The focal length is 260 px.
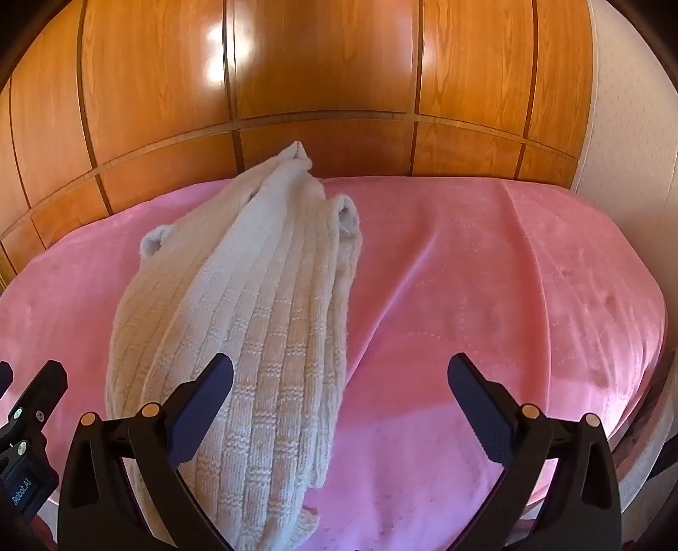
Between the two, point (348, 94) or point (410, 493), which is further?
point (348, 94)

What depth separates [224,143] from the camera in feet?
1.115

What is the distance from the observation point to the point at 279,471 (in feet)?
0.355

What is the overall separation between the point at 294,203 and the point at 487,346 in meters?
0.231

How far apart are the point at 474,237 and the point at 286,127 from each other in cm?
31.5

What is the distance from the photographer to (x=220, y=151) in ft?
1.141

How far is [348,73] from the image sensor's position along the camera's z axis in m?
0.292

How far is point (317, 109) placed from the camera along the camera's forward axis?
1.086ft

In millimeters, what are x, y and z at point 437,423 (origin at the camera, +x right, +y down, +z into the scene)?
(71, 101, 165)

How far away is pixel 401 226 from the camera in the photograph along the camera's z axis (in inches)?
12.14

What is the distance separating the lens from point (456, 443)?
0.497 ft

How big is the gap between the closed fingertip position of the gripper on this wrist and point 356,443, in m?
0.078

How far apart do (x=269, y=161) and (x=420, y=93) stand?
268 millimetres

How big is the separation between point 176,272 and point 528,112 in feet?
2.092

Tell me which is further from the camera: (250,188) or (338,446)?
(250,188)

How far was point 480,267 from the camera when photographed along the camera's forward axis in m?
0.265

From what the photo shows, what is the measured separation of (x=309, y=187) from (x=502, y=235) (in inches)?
10.10

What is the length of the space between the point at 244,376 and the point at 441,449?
0.143 m

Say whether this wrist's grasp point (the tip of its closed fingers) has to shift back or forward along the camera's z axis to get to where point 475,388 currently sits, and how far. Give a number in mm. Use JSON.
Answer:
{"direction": "back", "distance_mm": 50}

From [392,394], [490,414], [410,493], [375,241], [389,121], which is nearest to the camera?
[490,414]

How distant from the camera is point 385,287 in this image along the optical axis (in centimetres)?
24.5

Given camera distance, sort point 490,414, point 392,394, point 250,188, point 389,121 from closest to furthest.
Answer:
point 490,414 < point 392,394 < point 250,188 < point 389,121

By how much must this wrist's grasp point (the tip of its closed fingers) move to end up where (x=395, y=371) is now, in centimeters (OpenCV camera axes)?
(4.2, 3.1, 6.7)

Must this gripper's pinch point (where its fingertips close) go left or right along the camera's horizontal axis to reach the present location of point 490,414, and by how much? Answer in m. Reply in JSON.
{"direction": "right", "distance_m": 0.048}

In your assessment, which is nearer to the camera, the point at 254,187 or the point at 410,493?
the point at 410,493

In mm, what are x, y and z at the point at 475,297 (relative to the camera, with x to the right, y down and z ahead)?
(137, 12, 240)

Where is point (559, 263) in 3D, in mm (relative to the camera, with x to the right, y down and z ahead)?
(315, -32, 278)
